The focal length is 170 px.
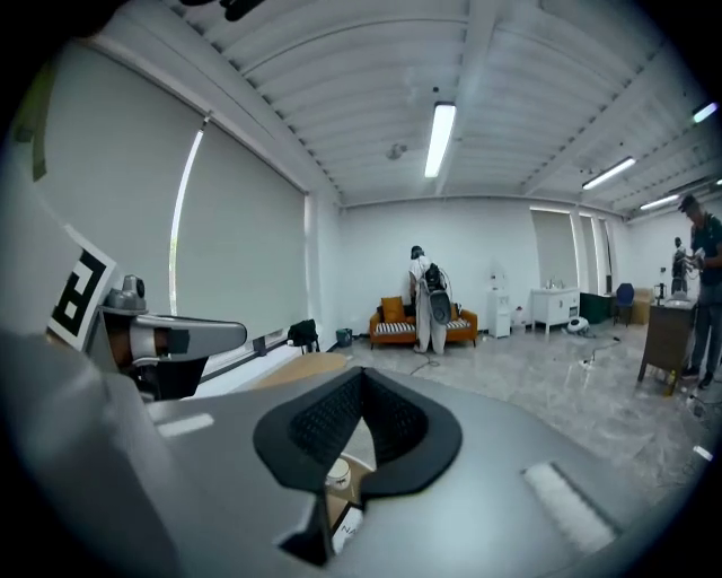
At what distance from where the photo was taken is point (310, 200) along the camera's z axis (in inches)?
100.22

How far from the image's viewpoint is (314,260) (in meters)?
2.536

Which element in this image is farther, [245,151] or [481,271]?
[481,271]

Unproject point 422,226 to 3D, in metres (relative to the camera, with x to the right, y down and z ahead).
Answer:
(1.187, -1.167, 3.225)

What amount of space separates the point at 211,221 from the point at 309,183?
1713 mm

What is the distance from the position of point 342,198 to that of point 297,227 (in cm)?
156.9

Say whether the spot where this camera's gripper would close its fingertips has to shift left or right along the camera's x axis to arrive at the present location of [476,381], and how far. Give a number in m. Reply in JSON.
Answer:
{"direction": "right", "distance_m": 1.265}

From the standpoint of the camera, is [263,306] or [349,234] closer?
[263,306]

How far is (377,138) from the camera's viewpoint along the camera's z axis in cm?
181.7

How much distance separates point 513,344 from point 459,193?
2.986m

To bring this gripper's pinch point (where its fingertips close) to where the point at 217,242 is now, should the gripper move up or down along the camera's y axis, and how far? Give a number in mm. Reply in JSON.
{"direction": "up", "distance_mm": 401}

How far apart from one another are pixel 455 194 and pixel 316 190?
104.39 inches

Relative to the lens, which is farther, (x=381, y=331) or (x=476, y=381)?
(x=381, y=331)

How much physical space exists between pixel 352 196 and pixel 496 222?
310.6 cm

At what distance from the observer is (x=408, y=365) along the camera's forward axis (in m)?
2.137

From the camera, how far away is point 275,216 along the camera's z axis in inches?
73.85

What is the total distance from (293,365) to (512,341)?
3.413 metres

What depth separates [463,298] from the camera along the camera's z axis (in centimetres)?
306.2

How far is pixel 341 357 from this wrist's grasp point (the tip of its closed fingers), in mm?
1549

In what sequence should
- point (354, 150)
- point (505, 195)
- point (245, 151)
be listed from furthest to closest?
point (505, 195), point (354, 150), point (245, 151)

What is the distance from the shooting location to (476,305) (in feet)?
9.818

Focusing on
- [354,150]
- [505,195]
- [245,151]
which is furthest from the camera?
[505,195]

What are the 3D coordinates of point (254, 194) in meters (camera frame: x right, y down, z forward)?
(-1.180, -0.961, 1.509)

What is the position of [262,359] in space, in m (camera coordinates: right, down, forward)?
(-1.052, 0.785, 1.510)

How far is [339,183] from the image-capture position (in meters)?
2.909

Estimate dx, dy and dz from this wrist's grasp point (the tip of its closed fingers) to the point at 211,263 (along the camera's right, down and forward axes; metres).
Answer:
(-1.219, -0.216, 0.976)

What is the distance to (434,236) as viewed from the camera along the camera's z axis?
317.4 cm
